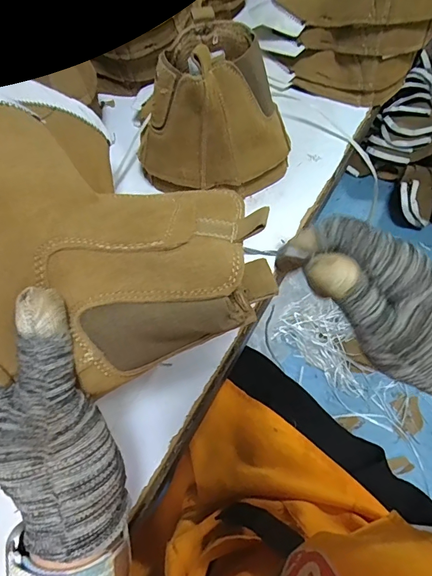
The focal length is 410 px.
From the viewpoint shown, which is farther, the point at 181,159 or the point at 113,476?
the point at 181,159

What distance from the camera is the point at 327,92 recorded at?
583mm

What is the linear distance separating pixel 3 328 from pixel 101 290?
4.7cm

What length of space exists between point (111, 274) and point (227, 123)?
0.871 feet

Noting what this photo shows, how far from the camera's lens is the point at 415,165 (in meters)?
1.47

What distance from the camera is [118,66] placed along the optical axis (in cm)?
55.9

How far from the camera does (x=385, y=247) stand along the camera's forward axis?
0.23 meters

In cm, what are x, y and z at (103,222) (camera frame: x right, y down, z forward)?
(-5.9, -3.5, 21.4)

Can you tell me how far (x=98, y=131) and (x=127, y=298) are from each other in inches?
10.51

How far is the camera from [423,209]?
1463 mm

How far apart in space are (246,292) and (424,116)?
1.53 metres

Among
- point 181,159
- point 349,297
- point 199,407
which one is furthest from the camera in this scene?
point 181,159

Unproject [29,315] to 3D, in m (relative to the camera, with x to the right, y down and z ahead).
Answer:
(-0.085, 0.013, 0.185)

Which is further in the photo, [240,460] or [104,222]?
[240,460]

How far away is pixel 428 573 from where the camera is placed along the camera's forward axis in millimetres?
225

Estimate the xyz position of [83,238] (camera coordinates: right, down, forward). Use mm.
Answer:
(-66, -24, 202)

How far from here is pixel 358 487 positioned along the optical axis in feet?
1.50

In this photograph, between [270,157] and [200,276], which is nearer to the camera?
[200,276]

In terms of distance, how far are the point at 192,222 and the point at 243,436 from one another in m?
0.40

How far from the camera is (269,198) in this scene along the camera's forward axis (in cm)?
48.8

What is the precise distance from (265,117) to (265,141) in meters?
0.02

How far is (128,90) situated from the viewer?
58.2 centimetres

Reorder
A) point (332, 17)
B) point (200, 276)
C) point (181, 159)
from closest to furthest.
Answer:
1. point (200, 276)
2. point (181, 159)
3. point (332, 17)
